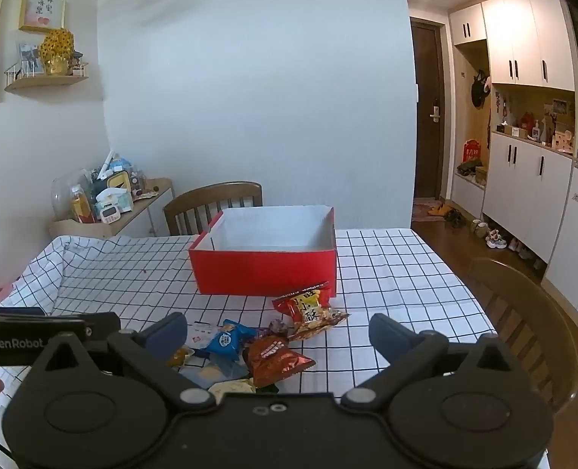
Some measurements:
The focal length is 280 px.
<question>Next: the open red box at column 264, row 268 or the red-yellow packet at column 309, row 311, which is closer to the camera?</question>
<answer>The red-yellow packet.</answer>
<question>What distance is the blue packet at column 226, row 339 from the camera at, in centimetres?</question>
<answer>39.4 cm.</answer>
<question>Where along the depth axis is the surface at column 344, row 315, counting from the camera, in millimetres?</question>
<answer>426 mm.</answer>
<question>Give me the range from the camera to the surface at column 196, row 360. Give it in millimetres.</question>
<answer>400 mm.</answer>
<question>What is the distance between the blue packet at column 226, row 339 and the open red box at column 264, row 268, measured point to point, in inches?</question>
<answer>6.2 in.</answer>
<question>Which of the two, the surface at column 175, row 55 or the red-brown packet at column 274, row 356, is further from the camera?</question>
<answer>The surface at column 175, row 55.</answer>
